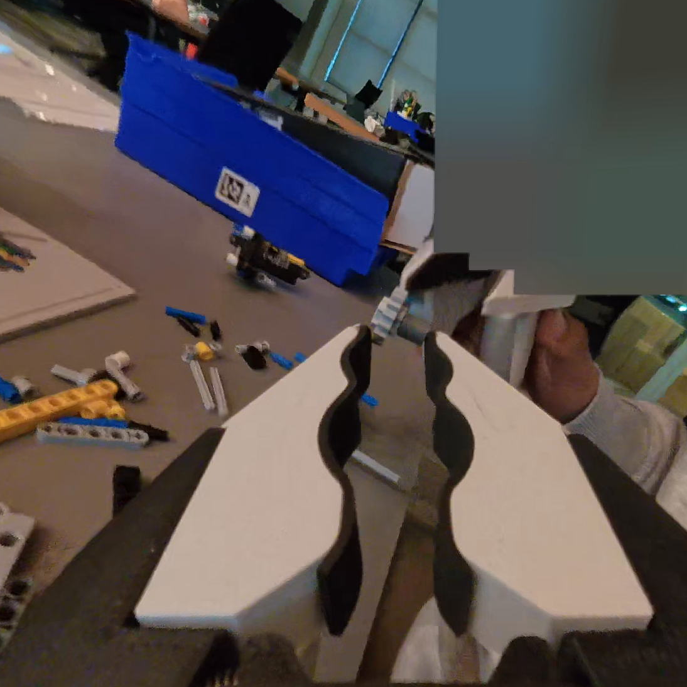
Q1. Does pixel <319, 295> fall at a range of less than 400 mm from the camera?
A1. No

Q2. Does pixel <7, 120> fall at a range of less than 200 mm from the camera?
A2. No

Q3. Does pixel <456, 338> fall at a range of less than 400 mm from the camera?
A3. Yes

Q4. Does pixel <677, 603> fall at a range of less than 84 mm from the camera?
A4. Yes

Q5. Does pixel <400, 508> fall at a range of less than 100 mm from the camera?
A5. No

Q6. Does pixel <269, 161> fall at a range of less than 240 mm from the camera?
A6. No

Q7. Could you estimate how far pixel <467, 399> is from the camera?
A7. 101 mm

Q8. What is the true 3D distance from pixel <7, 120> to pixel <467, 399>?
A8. 518 mm

